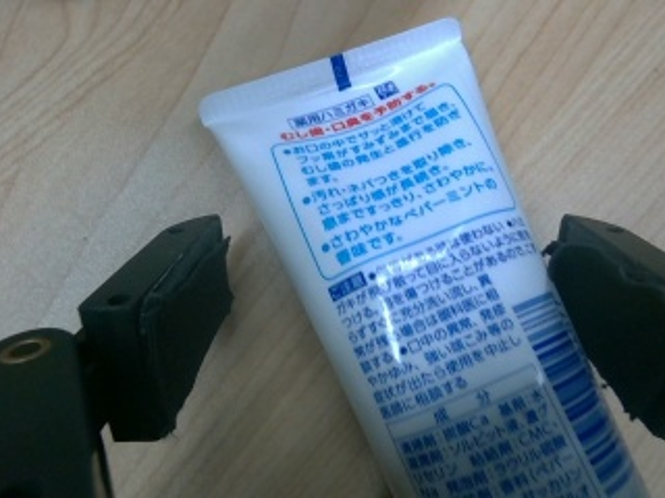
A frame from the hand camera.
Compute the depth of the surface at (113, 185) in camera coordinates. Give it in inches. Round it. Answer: Approximately 4 in
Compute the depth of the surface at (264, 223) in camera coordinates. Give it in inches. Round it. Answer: Approximately 4 in
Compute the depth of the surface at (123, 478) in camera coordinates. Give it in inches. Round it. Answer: Approximately 4 in
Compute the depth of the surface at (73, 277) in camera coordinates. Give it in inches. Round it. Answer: Approximately 4 in
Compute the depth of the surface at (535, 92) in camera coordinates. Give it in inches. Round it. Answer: Approximately 4 in
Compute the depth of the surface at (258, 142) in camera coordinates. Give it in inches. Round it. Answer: Approximately 4 in
